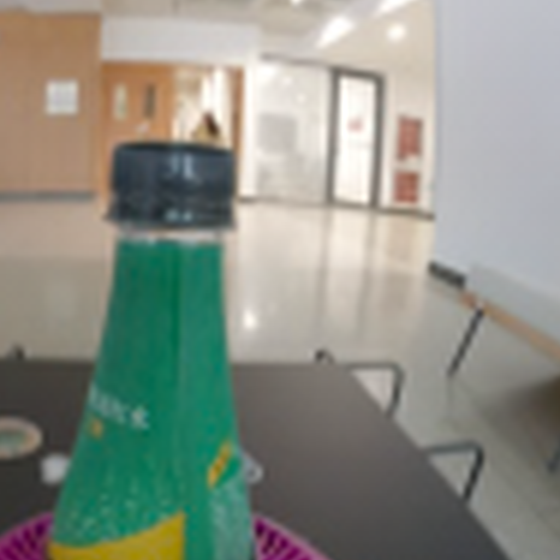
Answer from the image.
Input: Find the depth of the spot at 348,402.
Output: The camera is 58.8 centimetres from the spot at 348,402.
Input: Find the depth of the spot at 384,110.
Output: The camera is 650.2 centimetres from the spot at 384,110.
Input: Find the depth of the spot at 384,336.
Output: The camera is 234.4 centimetres from the spot at 384,336.
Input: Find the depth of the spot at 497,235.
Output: The camera is 283.8 centimetres from the spot at 497,235.
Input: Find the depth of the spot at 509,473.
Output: The camera is 119.2 centimetres from the spot at 509,473.
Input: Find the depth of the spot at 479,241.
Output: The camera is 301.9 centimetres from the spot at 479,241.
